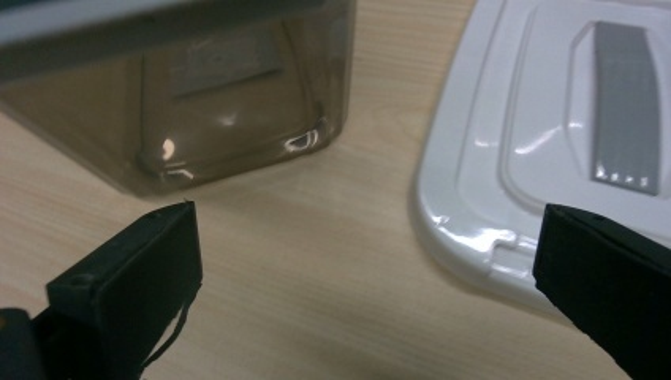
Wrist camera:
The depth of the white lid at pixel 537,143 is 17 cm.
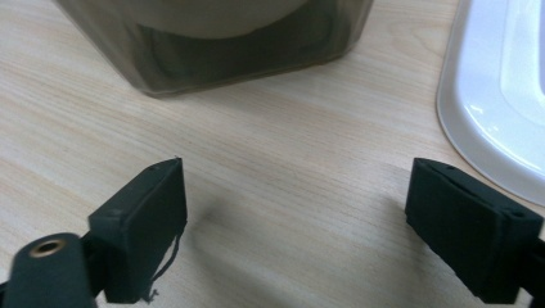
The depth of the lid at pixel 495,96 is 11 cm.
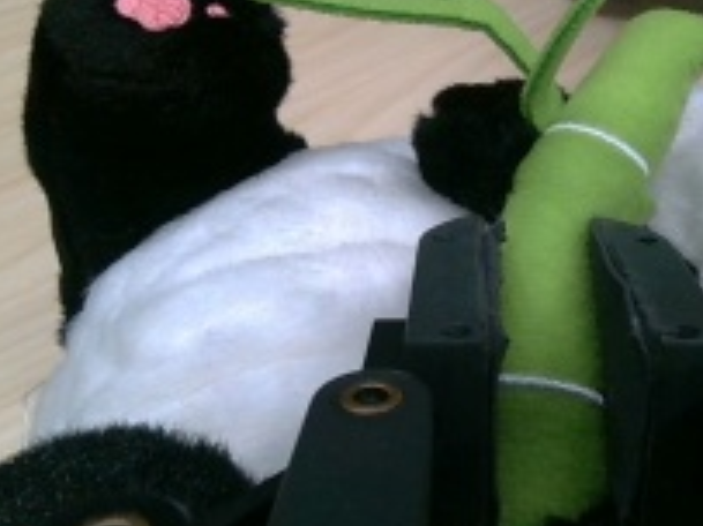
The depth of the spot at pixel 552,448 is 9 cm.
